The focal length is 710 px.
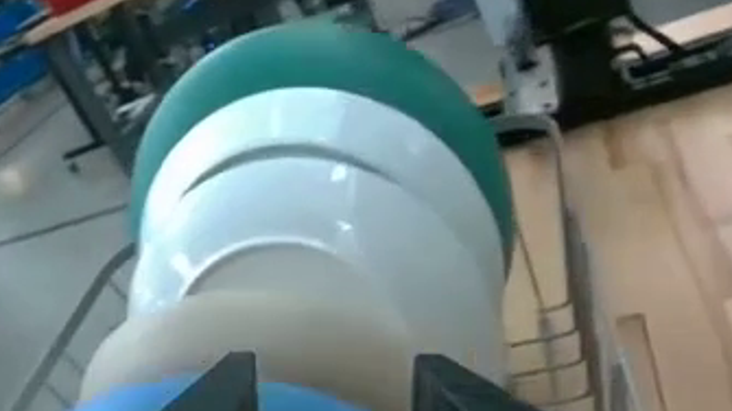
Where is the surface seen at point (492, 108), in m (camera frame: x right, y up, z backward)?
(0.128, 0.099, -0.765)

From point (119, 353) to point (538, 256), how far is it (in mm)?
359

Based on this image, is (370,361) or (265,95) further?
(265,95)

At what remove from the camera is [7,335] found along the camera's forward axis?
280.5 cm

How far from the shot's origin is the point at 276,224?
1.267 ft

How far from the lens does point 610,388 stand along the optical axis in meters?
0.420

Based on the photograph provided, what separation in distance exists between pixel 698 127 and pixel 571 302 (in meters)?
0.225

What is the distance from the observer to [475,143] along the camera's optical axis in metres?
0.403

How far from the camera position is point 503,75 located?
778 millimetres

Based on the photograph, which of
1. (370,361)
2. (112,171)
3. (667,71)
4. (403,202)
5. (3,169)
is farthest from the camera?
(3,169)

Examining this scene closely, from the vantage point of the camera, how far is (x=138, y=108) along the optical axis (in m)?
3.844

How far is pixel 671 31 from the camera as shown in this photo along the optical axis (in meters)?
0.764

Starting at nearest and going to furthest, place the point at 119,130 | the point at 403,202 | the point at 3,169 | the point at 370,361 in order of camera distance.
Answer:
1. the point at 370,361
2. the point at 403,202
3. the point at 119,130
4. the point at 3,169

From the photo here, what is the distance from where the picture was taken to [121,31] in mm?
3614

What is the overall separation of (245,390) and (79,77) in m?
3.590

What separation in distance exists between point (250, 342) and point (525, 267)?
1.072 feet

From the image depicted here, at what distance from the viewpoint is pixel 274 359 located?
0.259m

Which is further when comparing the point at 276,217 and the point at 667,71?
the point at 667,71

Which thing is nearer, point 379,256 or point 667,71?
point 379,256

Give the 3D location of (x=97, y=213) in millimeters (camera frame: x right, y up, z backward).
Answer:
(-1421, -38, -3599)

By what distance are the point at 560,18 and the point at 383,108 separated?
0.324 metres

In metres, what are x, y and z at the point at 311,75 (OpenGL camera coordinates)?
(-0.032, 0.072, -0.402)

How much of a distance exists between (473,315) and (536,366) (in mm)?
106
